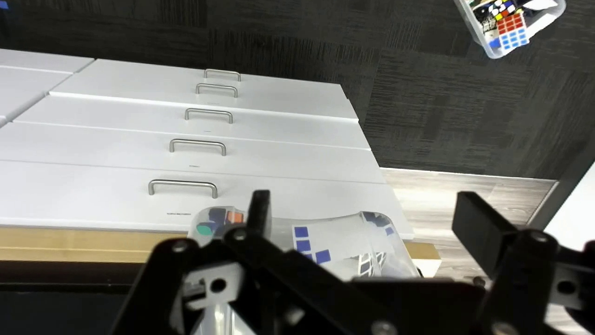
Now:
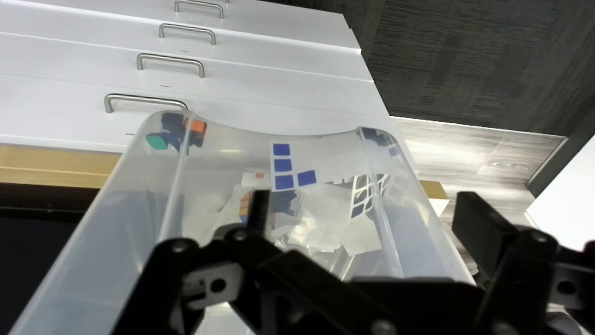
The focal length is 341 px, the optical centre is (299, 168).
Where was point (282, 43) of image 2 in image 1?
[289, 117]
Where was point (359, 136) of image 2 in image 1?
[361, 219]
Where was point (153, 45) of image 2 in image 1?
[179, 127]
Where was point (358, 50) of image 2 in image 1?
[355, 120]
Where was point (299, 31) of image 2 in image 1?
[303, 104]
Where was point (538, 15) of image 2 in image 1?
[514, 76]
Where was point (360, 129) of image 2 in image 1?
[362, 213]
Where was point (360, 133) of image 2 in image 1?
[362, 216]
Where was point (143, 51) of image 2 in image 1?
[173, 134]
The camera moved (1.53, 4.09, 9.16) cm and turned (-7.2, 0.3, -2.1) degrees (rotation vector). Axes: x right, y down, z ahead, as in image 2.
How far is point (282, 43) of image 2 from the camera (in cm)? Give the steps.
In image 1: (289, 117)
Lens distortion: small
With the camera's turn undone = (289, 117) rotated by (7.2, -0.3, 2.1) degrees = (290, 72)
Shift in y = 72 - 43 = 29 px
Pixels from centre = 72 - 168 = -96 px
Depth = (focal length · move down - pixels from centre · move ahead) / shift = (341 · 4.09 - (-96) · 9.16) / 29 = (1394.69 - (-879.36)) / 29 = 2274.05 / 29 = 78.4 cm
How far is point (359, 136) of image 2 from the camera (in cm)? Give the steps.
In image 1: (361, 219)
Lens distortion: small
With the camera's turn undone = (361, 219) rotated by (7.2, -0.3, 2.1) degrees = (357, 178)
Shift in y = 178 - 136 = 42 px
Pixels from centre = 178 - 168 = 10 px
Depth = (focal length · move down - pixels from centre · move ahead) / shift = (341 · 4.09 - 10 · 9.16) / 42 = (1394.69 - 91.6) / 42 = 1303.09 / 42 = 31.0 cm
